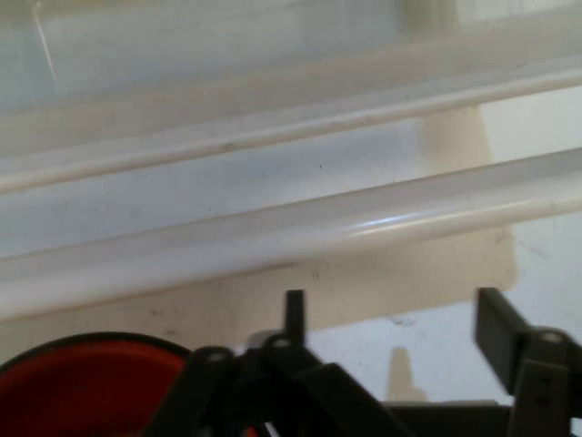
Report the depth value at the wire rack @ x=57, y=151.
not in the image
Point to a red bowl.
x=83, y=381
